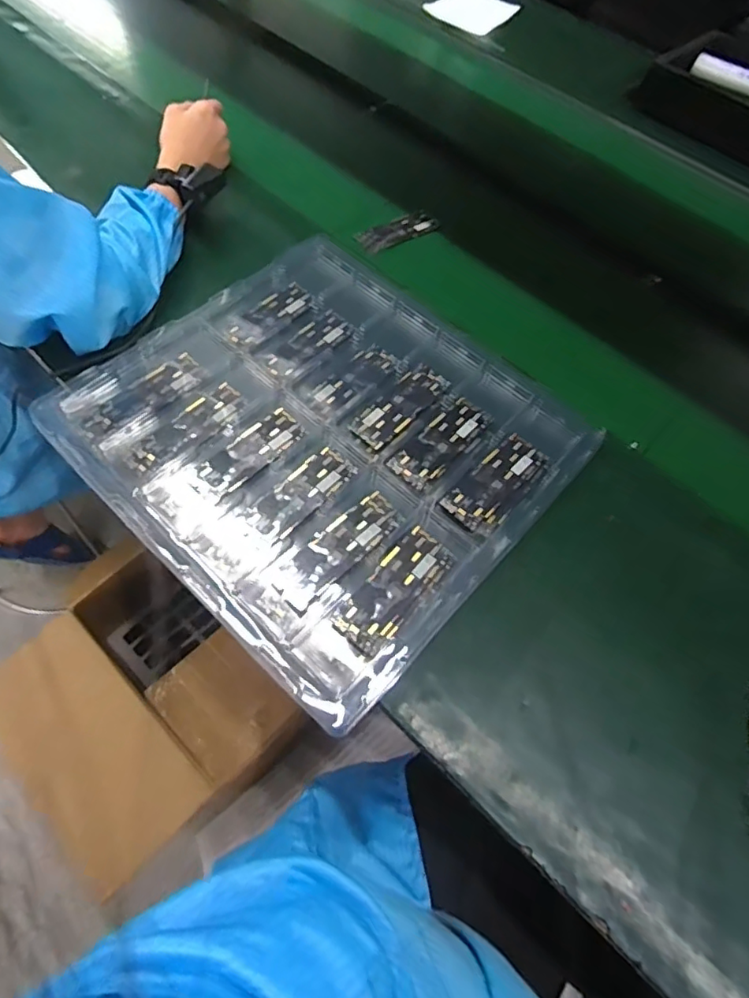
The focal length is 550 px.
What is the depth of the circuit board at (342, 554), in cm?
51.6
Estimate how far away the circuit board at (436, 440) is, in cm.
58.2
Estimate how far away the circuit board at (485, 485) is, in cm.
56.5
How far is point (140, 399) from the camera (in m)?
0.582
